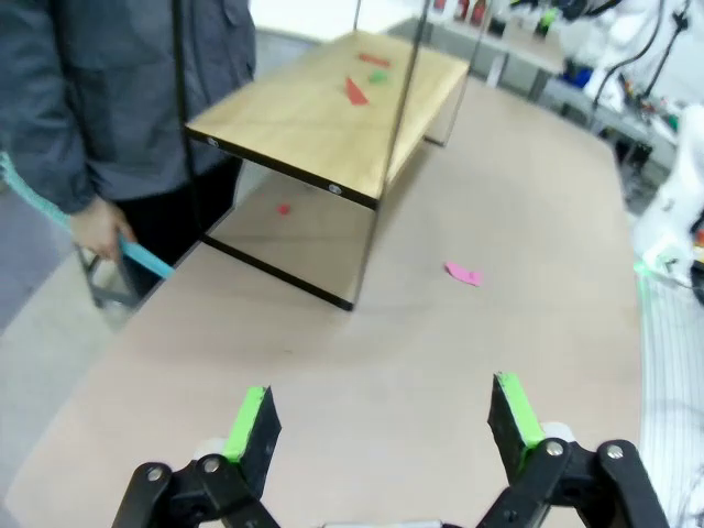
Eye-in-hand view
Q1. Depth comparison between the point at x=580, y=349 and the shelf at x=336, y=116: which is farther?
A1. Farther: the point at x=580, y=349

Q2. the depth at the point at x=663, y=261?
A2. Approximately 76.5 centimetres.

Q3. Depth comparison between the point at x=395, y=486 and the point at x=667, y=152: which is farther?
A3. The point at x=667, y=152 is farther.

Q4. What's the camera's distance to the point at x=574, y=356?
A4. Approximately 43.9 centimetres.

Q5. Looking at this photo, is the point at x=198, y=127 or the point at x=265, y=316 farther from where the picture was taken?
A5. I think the point at x=265, y=316.

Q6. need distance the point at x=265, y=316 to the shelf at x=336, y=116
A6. ~22.0 centimetres

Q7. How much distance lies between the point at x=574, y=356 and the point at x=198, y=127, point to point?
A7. About 49.5 centimetres, straight-line.

